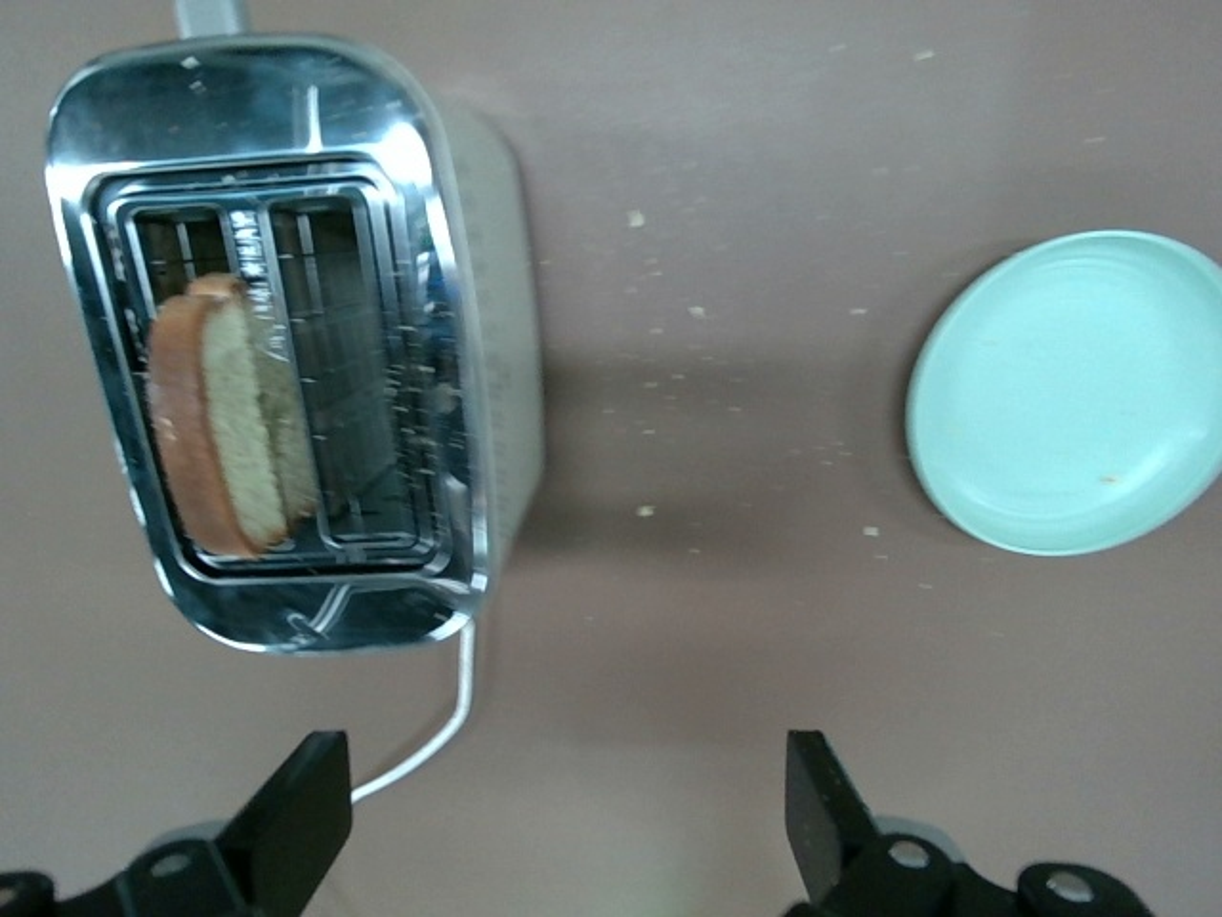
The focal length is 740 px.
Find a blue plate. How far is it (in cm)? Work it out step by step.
Pixel: (1066, 390)
Endpoints: (1064, 237), (1064, 553)
Span in pixels = 553 − 237 = 316 px
Physical span ≈ 19.7 cm
Depth = focal length × physical span / span in pixels = 740 × 19.7 / 316 = 46.1 cm
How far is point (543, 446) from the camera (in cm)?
47.3
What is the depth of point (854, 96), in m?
0.412
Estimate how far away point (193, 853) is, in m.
0.106
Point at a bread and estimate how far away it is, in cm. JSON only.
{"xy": [231, 438], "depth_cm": 26.4}
